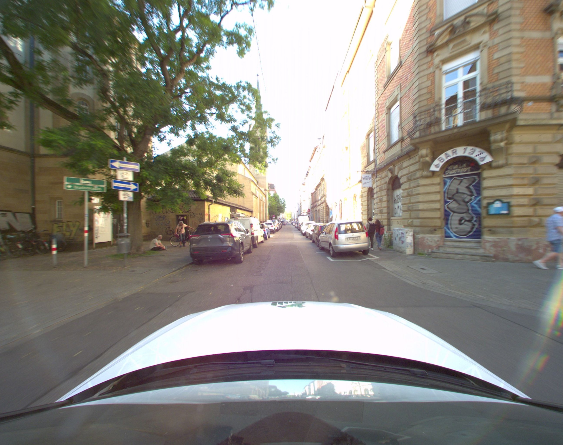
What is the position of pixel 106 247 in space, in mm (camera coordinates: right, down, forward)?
(-10334, 1509, 12145)

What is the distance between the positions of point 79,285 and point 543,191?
14119mm

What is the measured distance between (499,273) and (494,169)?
12.5ft

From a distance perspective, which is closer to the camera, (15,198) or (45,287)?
(45,287)

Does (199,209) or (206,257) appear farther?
(199,209)

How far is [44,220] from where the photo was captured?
11500mm

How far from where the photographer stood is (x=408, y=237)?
30.2ft

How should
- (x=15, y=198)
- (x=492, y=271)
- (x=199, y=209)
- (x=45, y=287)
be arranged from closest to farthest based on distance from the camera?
(x=45, y=287)
(x=492, y=271)
(x=15, y=198)
(x=199, y=209)

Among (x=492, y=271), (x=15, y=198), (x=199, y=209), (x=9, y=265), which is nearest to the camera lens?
(x=492, y=271)

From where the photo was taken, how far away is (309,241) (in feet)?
58.2

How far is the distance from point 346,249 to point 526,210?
234 inches

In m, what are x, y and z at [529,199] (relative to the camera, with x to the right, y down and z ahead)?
(8.11, -0.72, 7.01)

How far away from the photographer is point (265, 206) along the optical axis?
197 ft

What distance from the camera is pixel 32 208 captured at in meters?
11.4

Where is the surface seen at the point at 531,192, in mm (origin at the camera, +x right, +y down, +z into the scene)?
(8219, -938, 7041)

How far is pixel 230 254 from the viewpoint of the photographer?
7.48m

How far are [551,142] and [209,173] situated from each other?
12.6 m

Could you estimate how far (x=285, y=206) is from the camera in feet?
259

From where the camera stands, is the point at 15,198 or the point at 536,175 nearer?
the point at 536,175

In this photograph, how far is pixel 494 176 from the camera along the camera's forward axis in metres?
7.30

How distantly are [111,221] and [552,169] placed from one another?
2018 cm

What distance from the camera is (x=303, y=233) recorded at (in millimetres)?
23762

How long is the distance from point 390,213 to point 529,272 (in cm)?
644
